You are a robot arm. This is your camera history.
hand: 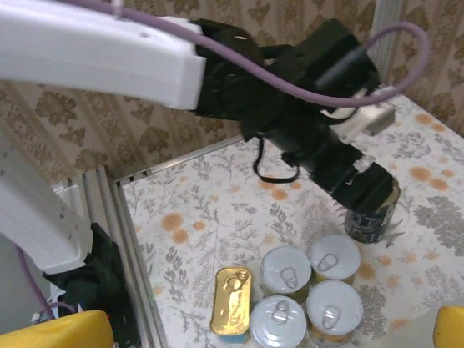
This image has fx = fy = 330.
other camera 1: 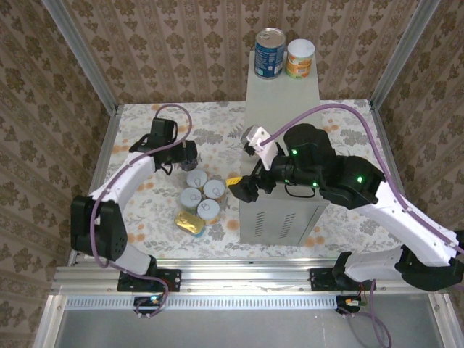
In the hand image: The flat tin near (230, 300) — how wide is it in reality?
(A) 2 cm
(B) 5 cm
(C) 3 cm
B
